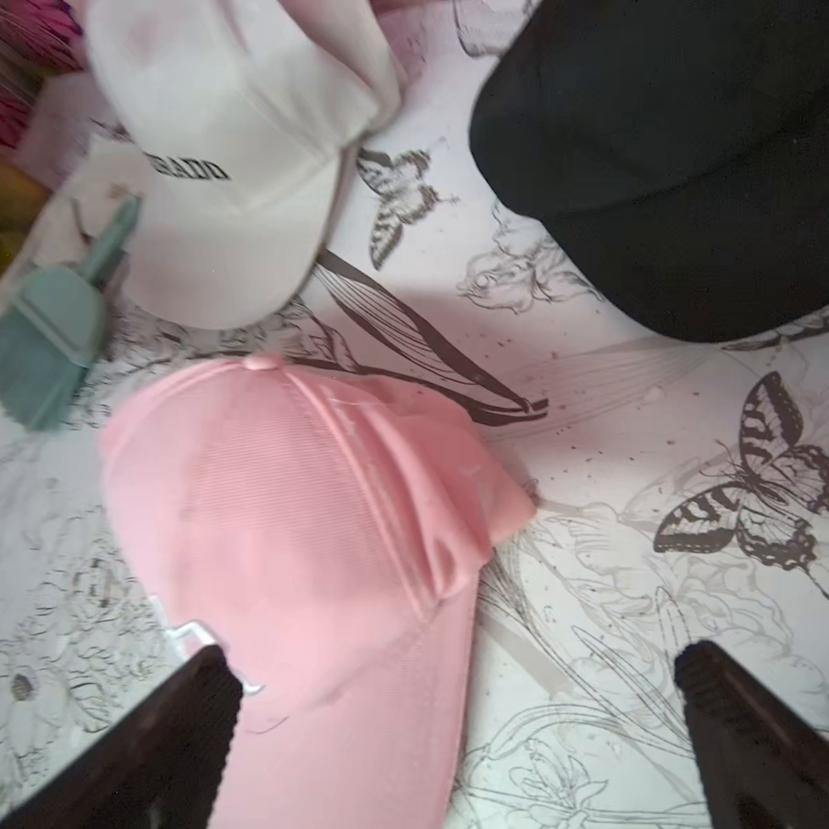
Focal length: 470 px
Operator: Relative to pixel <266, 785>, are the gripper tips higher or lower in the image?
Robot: higher
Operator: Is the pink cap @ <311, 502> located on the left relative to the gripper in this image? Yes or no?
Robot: yes
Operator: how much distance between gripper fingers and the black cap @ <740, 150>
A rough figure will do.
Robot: 23cm
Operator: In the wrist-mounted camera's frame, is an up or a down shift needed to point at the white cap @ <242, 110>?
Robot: up
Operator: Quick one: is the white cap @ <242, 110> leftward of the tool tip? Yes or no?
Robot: yes
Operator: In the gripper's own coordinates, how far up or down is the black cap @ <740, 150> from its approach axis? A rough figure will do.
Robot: up by 9cm
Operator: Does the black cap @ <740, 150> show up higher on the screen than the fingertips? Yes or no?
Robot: yes
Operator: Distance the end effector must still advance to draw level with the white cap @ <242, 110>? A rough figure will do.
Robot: 24cm
